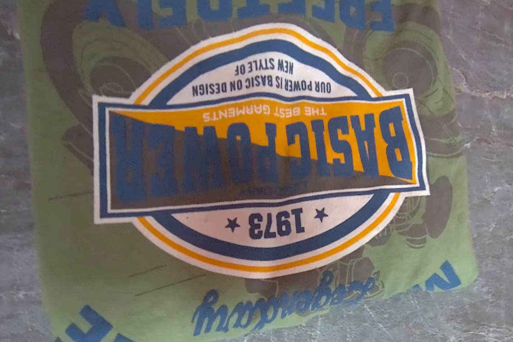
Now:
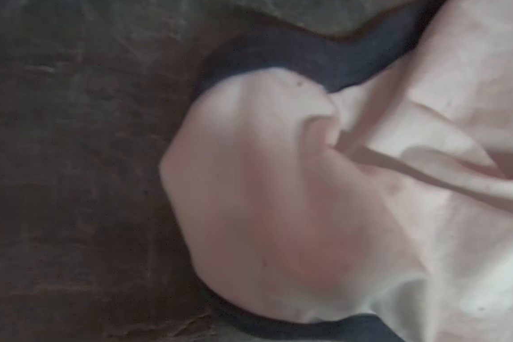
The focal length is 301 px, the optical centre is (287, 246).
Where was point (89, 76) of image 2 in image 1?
out of view
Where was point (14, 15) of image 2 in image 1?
out of view
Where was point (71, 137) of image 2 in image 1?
out of view
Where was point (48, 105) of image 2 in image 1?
out of view
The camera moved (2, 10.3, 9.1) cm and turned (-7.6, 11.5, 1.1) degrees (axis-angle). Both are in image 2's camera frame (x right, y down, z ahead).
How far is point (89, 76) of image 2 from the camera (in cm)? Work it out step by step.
In image 1: out of view, so can't triangulate
Depth ~ 10.1 cm
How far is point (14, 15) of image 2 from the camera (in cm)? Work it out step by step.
In image 1: out of view, so can't triangulate
Depth ~ 9.3 cm
